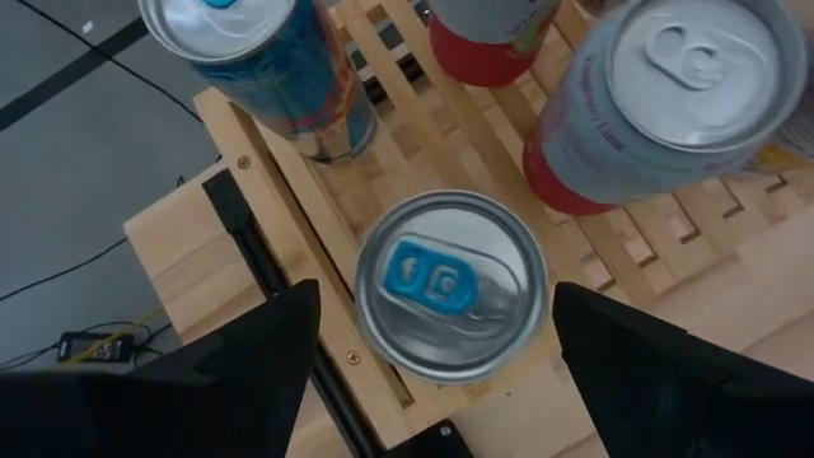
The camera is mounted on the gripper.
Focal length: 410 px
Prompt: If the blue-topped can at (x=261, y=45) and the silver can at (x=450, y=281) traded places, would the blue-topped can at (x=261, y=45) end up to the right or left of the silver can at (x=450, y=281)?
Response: Right.

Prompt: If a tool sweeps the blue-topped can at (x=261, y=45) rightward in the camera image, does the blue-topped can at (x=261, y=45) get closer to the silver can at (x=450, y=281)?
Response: Yes.

